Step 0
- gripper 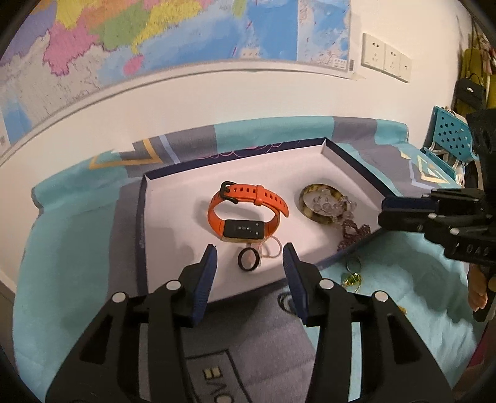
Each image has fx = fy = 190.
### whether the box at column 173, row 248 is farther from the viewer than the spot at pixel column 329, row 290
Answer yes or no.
yes

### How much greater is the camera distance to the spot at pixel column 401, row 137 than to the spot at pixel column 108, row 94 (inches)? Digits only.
9.7

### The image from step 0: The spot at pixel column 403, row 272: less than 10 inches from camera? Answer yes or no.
yes

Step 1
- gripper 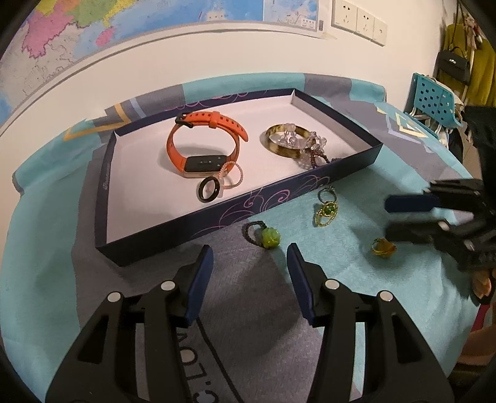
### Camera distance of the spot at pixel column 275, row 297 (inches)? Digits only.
4.4

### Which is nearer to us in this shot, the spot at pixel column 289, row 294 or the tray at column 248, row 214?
spot at pixel column 289, row 294

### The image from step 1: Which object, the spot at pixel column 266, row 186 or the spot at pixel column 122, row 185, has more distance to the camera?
spot at pixel column 122, row 185

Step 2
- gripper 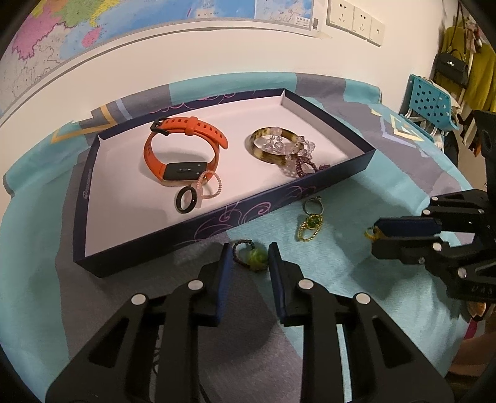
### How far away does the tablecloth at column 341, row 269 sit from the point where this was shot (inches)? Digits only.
4.9

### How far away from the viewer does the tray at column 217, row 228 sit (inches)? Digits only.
5.2

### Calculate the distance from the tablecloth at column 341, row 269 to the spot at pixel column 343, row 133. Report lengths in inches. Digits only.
6.8

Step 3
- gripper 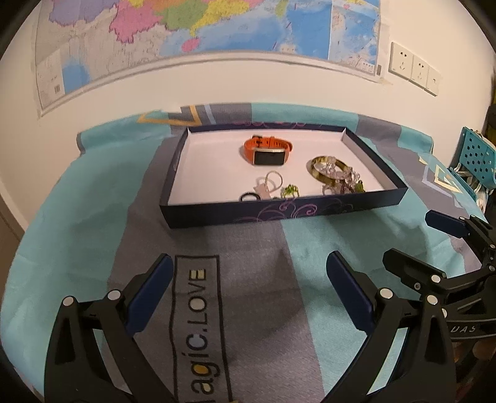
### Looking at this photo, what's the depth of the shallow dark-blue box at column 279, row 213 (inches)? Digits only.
7.2

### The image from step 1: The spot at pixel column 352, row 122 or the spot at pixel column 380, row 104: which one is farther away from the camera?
spot at pixel column 380, row 104

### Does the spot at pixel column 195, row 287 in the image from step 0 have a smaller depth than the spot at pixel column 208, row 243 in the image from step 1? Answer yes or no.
yes

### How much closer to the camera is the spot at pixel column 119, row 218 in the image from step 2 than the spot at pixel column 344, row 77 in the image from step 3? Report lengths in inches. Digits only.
7.2

